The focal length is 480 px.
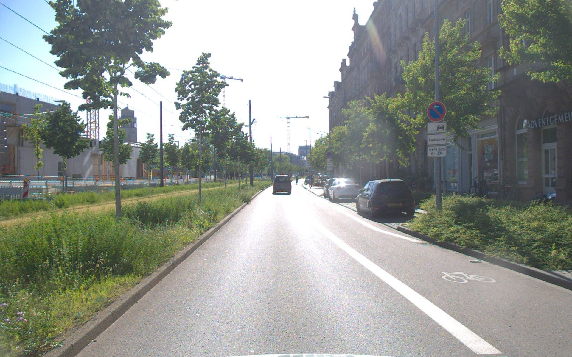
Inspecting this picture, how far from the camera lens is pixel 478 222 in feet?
35.2

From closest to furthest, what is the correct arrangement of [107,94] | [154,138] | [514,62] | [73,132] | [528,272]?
1. [528,272]
2. [107,94]
3. [514,62]
4. [73,132]
5. [154,138]

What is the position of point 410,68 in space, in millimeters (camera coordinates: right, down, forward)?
(5090, -4340, 20372)

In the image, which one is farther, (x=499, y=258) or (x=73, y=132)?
(x=73, y=132)

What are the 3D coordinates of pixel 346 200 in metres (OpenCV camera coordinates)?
(3.56, 1.51, 30.57)

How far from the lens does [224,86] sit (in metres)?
19.2

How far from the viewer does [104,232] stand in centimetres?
773

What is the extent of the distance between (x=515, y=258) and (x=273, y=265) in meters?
4.39

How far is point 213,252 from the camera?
32.9ft

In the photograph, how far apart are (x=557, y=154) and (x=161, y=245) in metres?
18.0

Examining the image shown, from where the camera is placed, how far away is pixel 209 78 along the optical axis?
19093 millimetres

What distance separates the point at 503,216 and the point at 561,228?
6.02 ft

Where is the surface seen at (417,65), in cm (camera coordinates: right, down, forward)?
(536, -447, 2034)

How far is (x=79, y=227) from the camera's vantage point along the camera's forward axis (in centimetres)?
796

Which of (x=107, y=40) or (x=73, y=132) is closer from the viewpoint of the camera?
(x=107, y=40)

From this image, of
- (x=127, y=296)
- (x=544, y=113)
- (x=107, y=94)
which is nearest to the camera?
(x=127, y=296)

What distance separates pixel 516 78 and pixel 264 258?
49.6ft

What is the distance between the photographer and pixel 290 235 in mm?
13035

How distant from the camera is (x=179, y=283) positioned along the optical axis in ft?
23.0

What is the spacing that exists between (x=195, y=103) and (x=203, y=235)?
345 inches

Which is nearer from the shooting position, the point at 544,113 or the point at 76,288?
the point at 76,288

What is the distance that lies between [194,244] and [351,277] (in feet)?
13.0

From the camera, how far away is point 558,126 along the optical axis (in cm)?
1932
